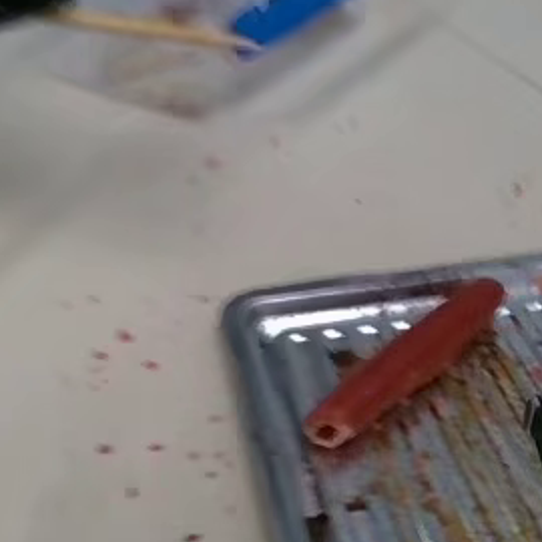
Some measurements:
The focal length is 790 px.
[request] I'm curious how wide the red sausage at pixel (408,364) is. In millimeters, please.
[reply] 16 mm
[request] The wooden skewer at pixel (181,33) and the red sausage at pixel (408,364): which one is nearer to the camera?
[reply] the red sausage
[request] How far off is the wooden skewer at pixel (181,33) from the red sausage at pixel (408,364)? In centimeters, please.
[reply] 18.3 cm
